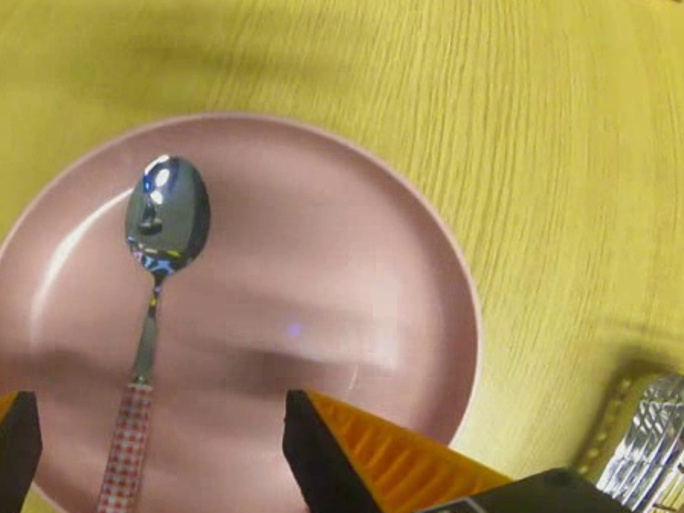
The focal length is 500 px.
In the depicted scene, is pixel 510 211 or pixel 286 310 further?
pixel 510 211

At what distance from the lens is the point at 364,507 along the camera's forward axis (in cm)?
9.4

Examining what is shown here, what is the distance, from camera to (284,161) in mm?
210

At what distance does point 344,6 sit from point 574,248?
0.619 feet

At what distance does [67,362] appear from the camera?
18.7 cm

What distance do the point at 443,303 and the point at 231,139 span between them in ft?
0.390

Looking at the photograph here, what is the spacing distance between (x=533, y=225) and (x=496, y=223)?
2.0 cm

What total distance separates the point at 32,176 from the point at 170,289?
0.100 metres

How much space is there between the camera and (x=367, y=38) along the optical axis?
0.805 ft

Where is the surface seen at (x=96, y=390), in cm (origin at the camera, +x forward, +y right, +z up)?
(18.6, -9.8, -6.8)

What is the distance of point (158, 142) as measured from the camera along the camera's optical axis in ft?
0.636

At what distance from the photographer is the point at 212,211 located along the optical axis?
209mm

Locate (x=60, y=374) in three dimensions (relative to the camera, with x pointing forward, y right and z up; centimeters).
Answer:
(18.5, -11.6, -6.2)

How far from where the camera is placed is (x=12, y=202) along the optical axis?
20.4 centimetres

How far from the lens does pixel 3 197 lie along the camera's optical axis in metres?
0.204

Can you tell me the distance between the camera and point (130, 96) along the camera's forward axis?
223mm

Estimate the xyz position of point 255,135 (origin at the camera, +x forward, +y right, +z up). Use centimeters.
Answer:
(20.3, -3.5, 5.8)

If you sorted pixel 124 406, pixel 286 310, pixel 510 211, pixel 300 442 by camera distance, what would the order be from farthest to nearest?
pixel 510 211 > pixel 286 310 > pixel 124 406 > pixel 300 442

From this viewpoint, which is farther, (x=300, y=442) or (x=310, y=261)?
(x=310, y=261)

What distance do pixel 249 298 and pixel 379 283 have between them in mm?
55

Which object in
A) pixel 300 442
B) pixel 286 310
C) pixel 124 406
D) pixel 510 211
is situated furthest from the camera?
pixel 510 211

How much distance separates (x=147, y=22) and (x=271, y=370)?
0.219 meters

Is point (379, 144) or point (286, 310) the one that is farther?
point (379, 144)
